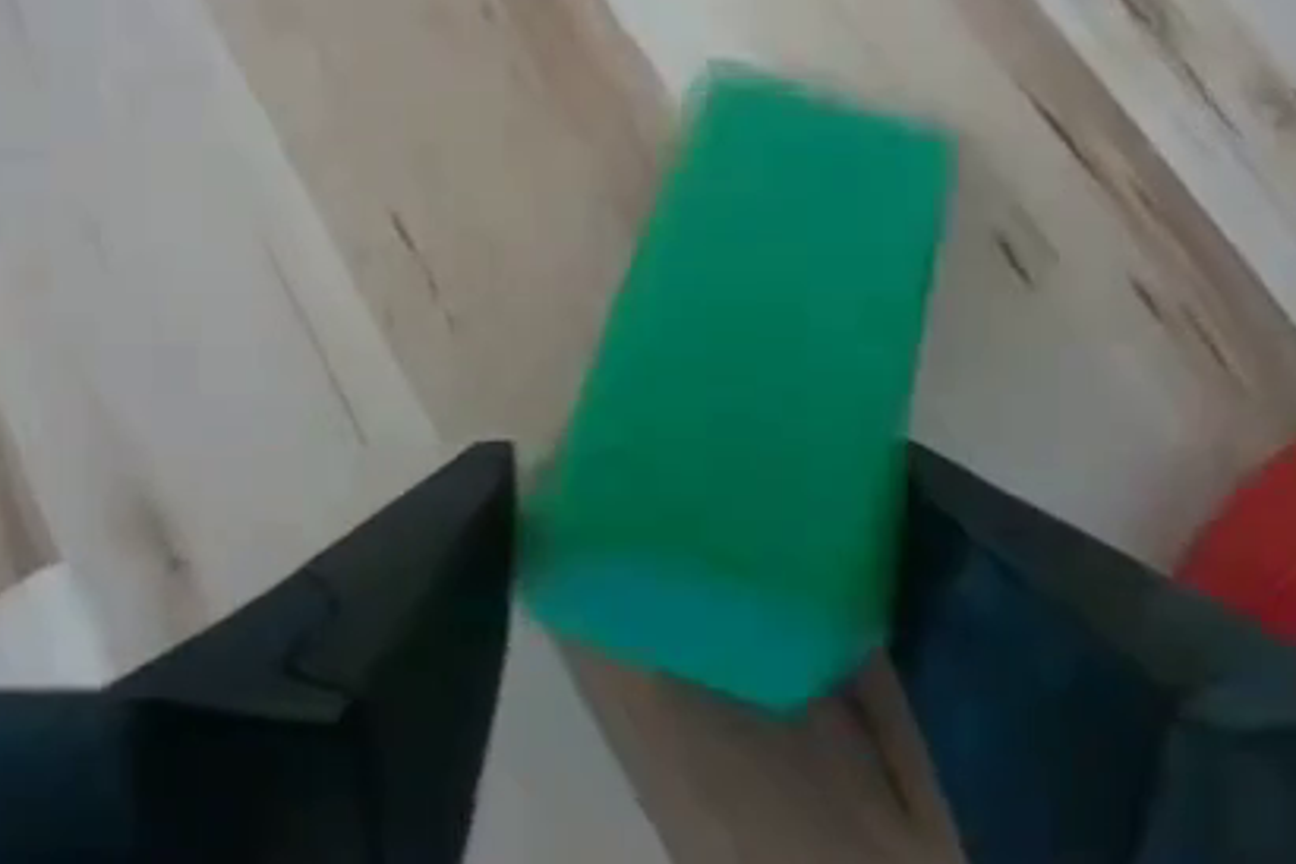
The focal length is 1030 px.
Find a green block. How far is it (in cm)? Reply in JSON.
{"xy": [714, 509], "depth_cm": 9.0}
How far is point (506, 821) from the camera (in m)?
0.104
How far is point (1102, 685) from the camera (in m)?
0.066
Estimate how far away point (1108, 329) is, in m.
0.111
